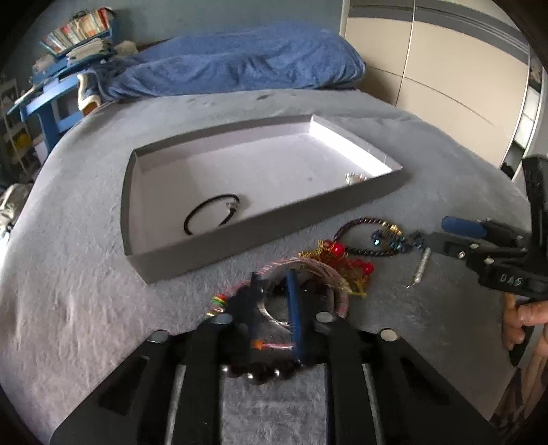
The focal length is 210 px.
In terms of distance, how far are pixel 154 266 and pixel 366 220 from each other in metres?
0.189

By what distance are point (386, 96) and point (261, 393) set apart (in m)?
1.813

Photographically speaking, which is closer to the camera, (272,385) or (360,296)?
(272,385)

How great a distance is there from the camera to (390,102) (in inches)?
48.26

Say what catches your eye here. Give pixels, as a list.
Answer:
- black cord bracelet (212, 214)
- pink woven bangle (334, 273)

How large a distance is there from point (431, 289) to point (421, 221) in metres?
0.094

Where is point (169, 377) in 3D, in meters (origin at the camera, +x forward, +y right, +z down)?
(0.052, -0.036, 0.052)

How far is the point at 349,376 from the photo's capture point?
0.047 metres

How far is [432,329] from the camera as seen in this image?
0.114 metres

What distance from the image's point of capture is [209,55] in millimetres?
675

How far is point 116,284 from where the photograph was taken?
13.1 centimetres

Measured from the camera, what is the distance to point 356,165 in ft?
0.898

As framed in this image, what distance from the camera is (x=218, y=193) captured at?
0.213 meters

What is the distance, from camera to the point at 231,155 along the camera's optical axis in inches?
10.62

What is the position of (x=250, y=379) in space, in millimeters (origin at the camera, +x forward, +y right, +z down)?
(93, -13, 83)

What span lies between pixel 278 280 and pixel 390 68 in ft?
5.820

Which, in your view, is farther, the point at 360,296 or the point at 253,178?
the point at 253,178

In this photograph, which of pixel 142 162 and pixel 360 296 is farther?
pixel 142 162
